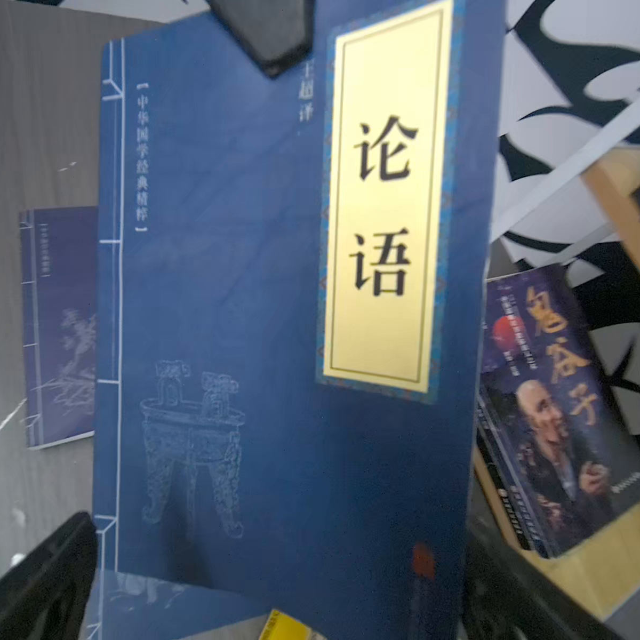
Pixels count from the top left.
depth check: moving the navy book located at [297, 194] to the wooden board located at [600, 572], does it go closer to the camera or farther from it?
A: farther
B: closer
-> A
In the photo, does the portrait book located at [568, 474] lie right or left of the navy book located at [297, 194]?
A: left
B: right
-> B
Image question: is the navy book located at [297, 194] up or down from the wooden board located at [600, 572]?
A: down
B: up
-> B
